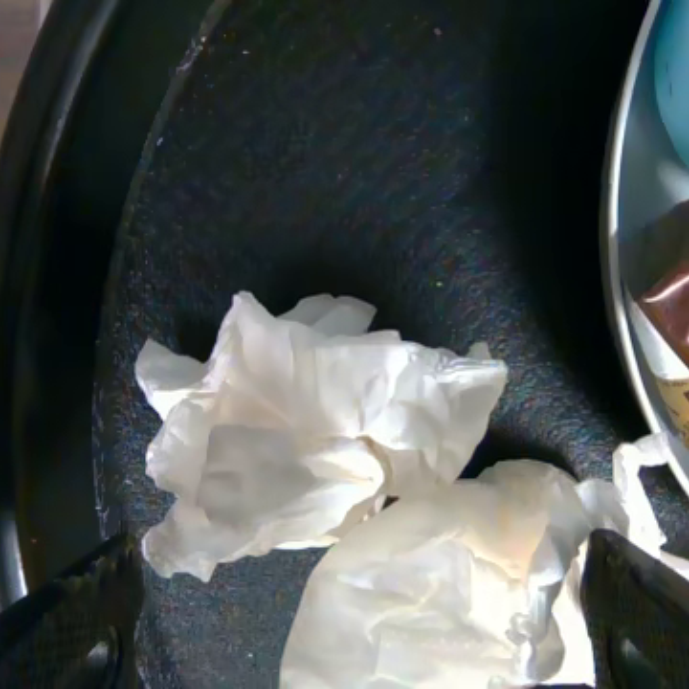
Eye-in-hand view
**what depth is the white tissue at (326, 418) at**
3.9 in

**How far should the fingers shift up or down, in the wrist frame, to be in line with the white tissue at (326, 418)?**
Up 0.7 in

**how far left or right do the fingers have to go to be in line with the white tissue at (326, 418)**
Left 0.2 in

